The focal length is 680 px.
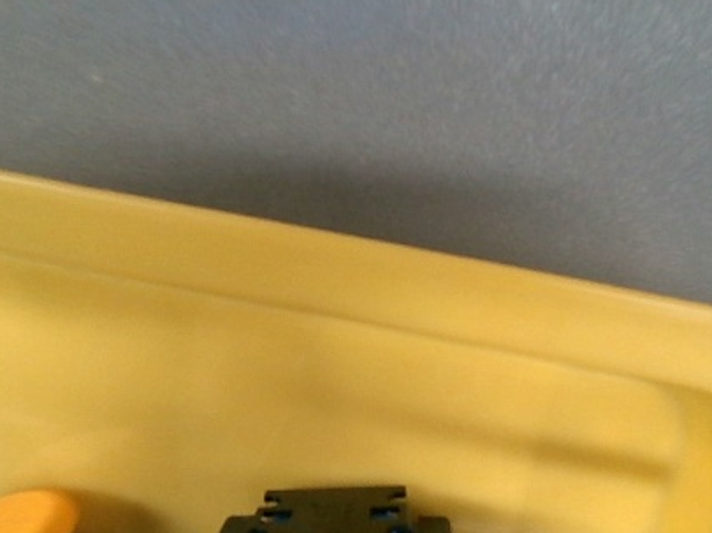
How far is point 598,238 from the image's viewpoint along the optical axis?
140 mm

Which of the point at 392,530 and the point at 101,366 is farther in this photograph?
the point at 101,366

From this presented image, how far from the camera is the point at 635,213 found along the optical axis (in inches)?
5.45

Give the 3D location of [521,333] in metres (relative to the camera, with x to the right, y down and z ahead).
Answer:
(0.029, 0.012, 0.119)

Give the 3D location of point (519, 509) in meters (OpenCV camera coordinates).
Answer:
(0.038, 0.057, 0.154)

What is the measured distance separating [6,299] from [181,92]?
0.063m

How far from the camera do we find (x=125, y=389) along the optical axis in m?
0.158

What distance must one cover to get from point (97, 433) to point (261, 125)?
8.3cm

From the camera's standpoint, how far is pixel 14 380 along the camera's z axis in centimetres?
16.1

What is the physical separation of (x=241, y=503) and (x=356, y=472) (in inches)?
1.18

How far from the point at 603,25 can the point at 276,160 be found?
0.226 ft

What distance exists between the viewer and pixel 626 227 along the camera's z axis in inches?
5.48

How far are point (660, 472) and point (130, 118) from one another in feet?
0.455

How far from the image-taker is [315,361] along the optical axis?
0.151m

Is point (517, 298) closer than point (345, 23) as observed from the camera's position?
Yes

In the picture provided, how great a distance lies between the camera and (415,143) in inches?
5.54

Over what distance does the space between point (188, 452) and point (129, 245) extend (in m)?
0.060

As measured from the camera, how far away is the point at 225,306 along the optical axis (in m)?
0.151

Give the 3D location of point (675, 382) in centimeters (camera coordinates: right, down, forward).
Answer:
(5.7, 2.1, 11.7)

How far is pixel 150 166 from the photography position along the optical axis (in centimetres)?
14.8

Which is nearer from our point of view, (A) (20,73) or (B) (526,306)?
(B) (526,306)
